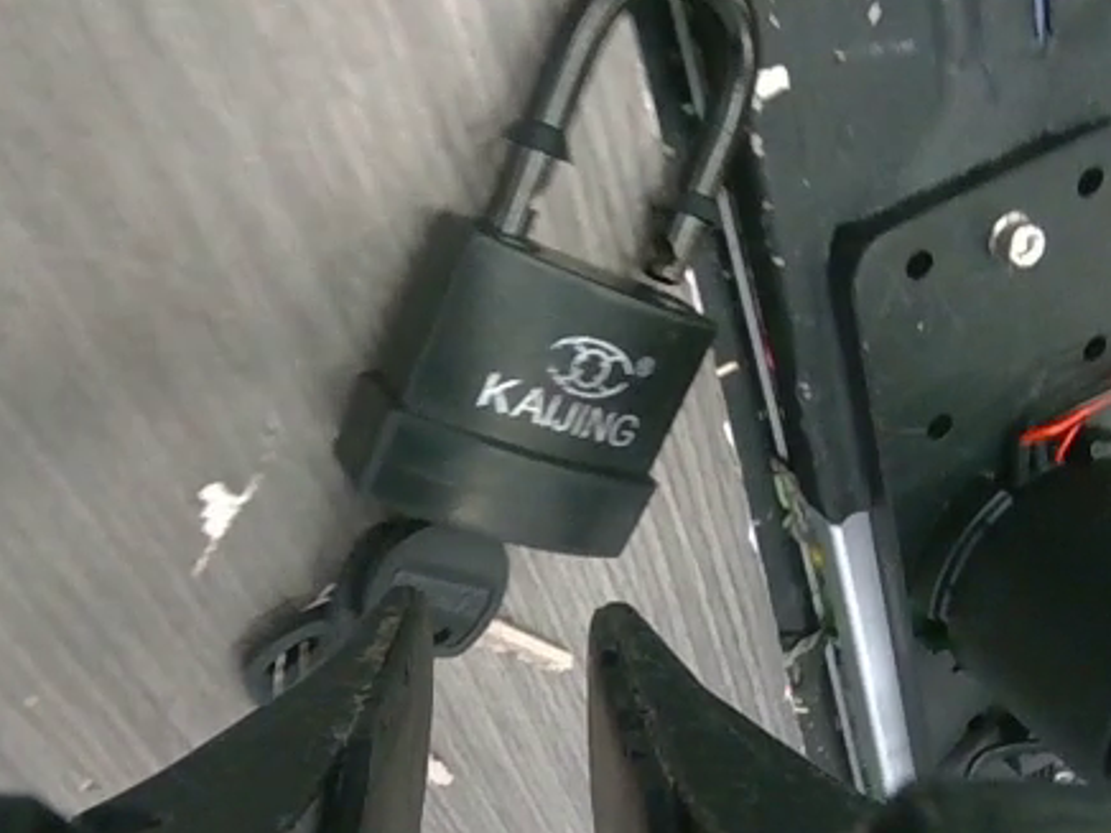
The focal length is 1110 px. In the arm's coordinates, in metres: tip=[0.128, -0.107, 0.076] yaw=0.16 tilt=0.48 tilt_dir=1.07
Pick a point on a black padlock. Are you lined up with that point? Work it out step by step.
Black padlock: at (516, 398)
Going straight down, the gripper lands at: (427, 481)
Error right in the image ≈ 0.015 m
Error up in the image ≈ 0.013 m
Image right, in the arm's axes = (cos(yaw), sin(yaw)) = (cos(0.16), sin(0.16)) = (0.987, 0.159)
Image up, in the arm's axes = (-sin(yaw), cos(yaw)) = (-0.159, 0.987)
Move = error right × image right + error up × image up = 0.015 × (0.987, 0.159) + 0.013 × (-0.159, 0.987) = (0.013, 0.015) m
New position = tip + move = (0.128, -0.107) + (0.013, 0.015) = (0.141, -0.092) m
Distance to move = √(0.013² + 0.015²) = 0.01985 m
Lined up (within 0.02 m)? 0.01985 < 0.02, so yes
